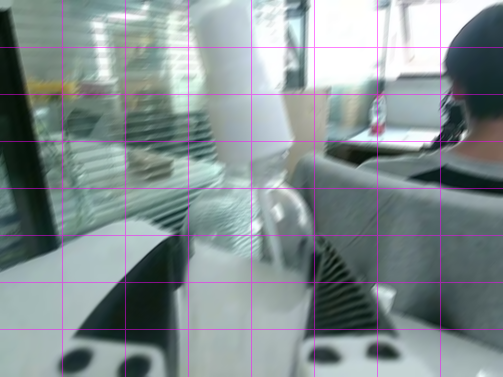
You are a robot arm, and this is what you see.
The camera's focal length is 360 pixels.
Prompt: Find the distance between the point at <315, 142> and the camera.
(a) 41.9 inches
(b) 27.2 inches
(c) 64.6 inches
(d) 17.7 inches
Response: (a)

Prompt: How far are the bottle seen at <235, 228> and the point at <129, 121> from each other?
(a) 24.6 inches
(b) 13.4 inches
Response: (a)

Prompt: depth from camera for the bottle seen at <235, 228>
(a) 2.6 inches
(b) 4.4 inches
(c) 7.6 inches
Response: (b)

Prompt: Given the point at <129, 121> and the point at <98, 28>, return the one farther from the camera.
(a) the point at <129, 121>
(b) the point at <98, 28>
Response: (a)

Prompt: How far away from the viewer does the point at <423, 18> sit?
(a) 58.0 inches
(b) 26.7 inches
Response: (a)

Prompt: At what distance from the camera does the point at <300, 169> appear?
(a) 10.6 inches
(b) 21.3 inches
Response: (b)

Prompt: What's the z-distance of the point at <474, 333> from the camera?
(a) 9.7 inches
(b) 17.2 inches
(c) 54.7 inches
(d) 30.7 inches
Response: (b)

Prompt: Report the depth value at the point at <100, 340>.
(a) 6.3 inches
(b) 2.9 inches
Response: (b)

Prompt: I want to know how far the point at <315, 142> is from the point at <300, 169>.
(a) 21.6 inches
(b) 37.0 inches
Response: (a)

